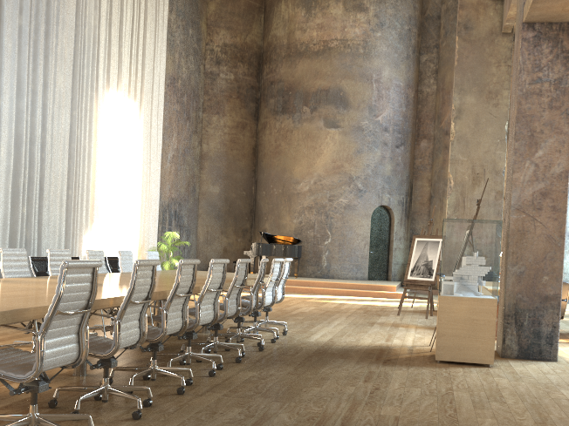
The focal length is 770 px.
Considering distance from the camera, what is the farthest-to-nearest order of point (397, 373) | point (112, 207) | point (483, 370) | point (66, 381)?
point (112, 207) > point (483, 370) > point (397, 373) > point (66, 381)

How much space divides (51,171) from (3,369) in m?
10.9

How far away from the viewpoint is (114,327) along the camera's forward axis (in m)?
4.72

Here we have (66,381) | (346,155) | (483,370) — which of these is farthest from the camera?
(346,155)

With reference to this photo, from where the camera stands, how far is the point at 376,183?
23.2 m

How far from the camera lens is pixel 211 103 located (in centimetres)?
2415

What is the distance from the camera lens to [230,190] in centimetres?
2440

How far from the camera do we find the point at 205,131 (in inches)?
948

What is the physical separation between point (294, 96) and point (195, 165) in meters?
3.63

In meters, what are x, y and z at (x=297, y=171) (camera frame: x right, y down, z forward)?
(0.37, -1.24, 23.31)

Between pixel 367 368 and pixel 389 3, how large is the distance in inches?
706

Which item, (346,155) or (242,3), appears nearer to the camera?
(346,155)

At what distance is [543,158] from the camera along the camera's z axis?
8973 mm

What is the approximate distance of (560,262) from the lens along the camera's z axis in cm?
887

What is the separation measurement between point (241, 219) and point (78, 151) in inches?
393

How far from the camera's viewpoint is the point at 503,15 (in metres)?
15.9

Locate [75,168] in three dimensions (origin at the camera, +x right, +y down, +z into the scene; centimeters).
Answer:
(-415, -88, 1514)

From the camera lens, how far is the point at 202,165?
78.8 feet

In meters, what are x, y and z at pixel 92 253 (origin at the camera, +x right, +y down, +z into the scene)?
(-2.18, 0.47, 8.61)

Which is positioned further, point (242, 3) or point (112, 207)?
point (242, 3)

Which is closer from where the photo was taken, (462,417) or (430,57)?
(462,417)

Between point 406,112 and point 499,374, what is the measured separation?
17020 millimetres

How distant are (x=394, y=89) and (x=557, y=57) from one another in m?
14.6
